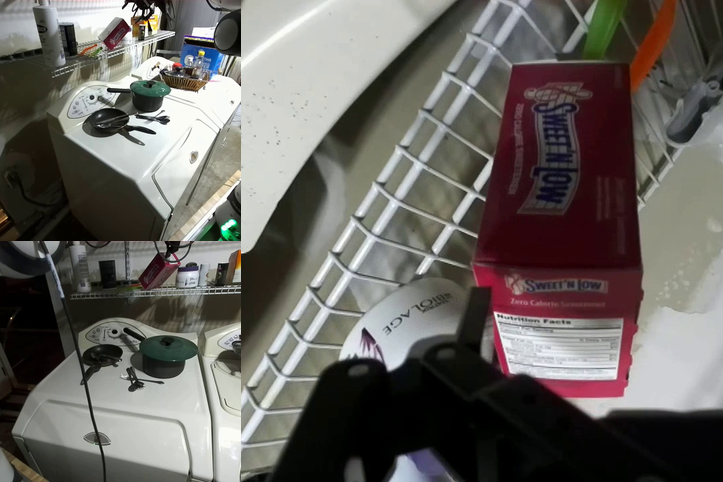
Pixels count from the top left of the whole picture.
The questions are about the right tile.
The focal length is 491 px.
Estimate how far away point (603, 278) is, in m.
0.18
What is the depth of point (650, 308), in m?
0.52
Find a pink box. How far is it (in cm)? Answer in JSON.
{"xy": [564, 201], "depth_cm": 20.3}
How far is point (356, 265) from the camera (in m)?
0.28
